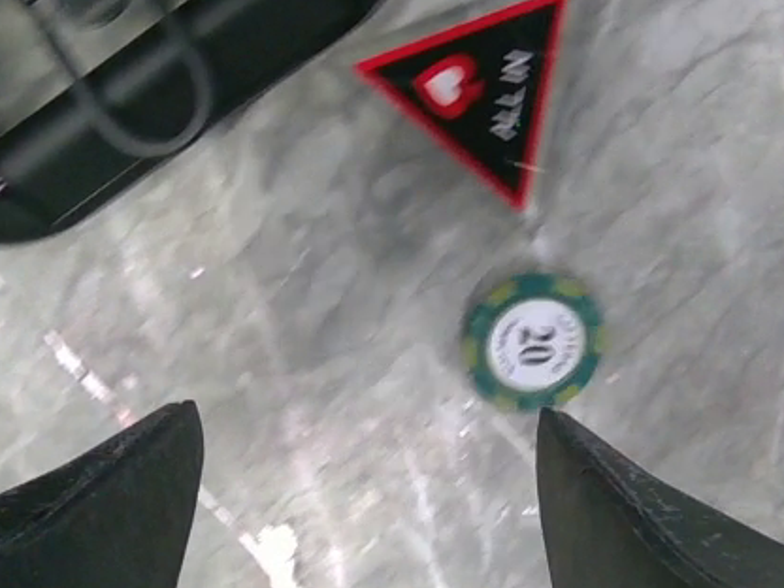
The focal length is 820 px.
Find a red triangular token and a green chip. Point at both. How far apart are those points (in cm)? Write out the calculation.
Red triangular token: at (464, 80), depth: about 20.3 cm
Green chip: at (532, 326), depth: about 22.6 cm
Difference in the image plane: about 6.5 cm
Depth difference = 22.6 - 20.3 = 2.3 cm
Total distance = sqrt(difference in the image plane^2 + depth difference^2) = sqrt(6.5^2 + 2.3^2) = 6.9 cm
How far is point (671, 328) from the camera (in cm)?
22.9
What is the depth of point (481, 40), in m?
0.201
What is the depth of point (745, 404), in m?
0.235
